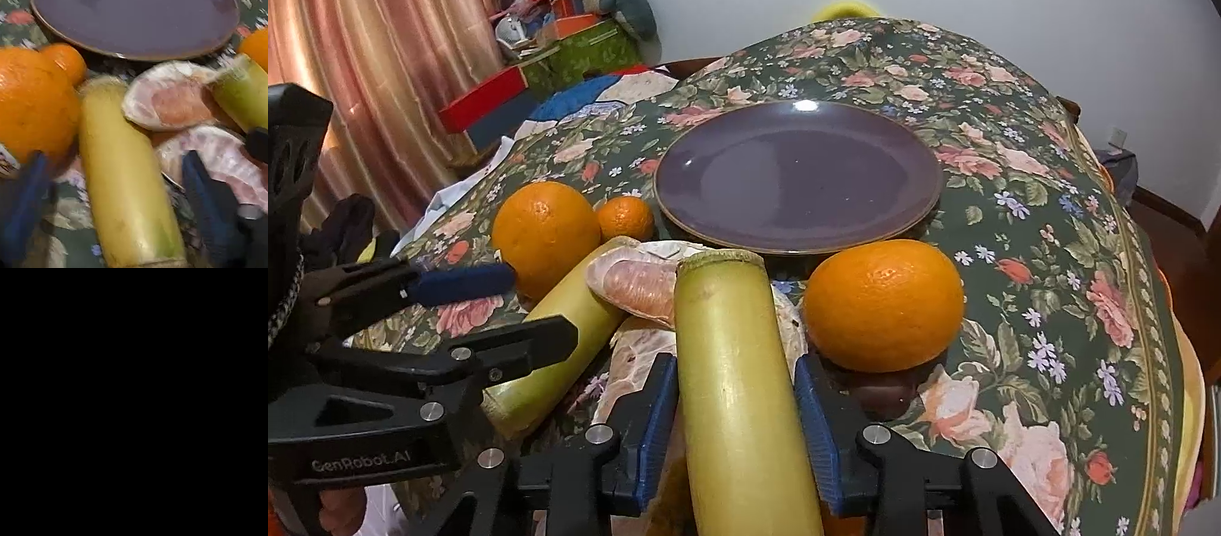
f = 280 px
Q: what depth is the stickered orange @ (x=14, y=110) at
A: Around 11.4 cm.
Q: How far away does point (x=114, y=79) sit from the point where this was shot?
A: Around 15.7 cm.
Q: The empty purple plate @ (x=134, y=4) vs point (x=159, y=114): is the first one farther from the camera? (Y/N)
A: Y.
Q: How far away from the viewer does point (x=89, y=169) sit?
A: Around 13.4 cm.
